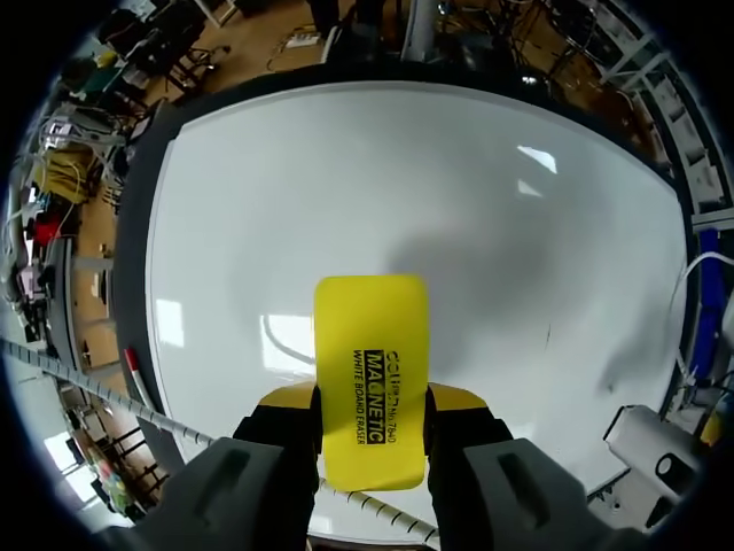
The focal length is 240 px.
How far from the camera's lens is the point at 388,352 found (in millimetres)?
91

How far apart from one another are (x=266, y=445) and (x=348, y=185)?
0.183m

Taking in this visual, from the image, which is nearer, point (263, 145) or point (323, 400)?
point (323, 400)

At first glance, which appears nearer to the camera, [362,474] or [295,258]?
[362,474]

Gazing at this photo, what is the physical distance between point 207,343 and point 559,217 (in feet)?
1.199

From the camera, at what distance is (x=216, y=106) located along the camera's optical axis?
0.196 m

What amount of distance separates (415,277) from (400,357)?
0.033m

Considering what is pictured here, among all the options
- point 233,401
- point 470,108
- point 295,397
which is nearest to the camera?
point 295,397

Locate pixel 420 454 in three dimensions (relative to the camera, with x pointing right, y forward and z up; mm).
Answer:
(21, 84, -75)

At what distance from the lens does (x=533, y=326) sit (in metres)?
0.174

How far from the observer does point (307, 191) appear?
188 millimetres

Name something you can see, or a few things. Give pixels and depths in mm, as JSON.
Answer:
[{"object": "yellow eraser", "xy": [372, 355], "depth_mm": 91}]

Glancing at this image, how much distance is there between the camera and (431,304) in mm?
182

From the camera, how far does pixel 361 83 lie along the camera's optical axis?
0.596 ft

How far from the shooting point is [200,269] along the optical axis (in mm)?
199

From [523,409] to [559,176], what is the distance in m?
0.229

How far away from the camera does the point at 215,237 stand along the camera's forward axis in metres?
0.197

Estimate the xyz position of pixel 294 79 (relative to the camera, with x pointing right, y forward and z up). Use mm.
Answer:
(-87, 188, 223)
